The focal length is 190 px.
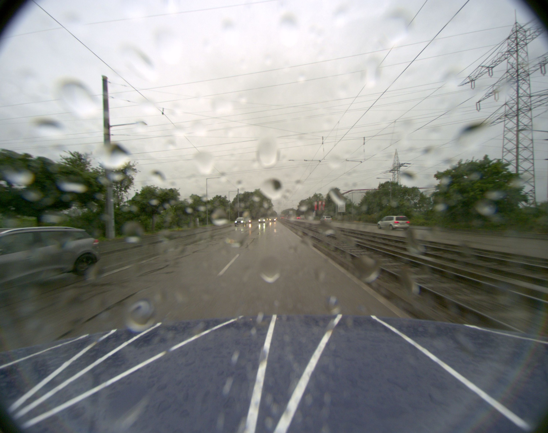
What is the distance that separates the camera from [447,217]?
2460cm

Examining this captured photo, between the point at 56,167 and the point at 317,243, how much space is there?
14137mm

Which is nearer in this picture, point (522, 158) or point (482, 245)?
point (482, 245)

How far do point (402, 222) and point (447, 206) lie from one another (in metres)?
8.63

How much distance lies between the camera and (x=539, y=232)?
1579 centimetres

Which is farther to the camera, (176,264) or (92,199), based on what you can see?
(92,199)

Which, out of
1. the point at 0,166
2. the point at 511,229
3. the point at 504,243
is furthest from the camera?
the point at 511,229

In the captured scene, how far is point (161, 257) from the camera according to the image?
8.47 m

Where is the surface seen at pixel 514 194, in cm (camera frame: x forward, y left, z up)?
(1965, -2448, 245)

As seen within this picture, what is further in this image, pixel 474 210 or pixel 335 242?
pixel 474 210

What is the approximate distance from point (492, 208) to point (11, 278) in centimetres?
3220

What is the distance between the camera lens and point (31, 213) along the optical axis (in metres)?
9.26

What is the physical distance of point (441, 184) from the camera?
2271 cm

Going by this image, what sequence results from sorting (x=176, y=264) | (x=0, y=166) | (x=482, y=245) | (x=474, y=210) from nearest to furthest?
(x=176, y=264) < (x=0, y=166) < (x=482, y=245) < (x=474, y=210)

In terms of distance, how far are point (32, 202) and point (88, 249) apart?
6.23 metres

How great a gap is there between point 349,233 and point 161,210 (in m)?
19.1

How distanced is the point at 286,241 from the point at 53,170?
12144mm

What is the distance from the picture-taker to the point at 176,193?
18831 mm

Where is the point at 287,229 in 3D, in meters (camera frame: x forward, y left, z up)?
(24.46, -1.58, -1.34)

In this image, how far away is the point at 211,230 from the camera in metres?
24.9

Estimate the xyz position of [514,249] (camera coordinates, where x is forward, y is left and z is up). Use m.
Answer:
(9.45, -11.75, -1.52)

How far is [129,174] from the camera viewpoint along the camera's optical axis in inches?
703

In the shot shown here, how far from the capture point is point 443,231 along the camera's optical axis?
2093 centimetres
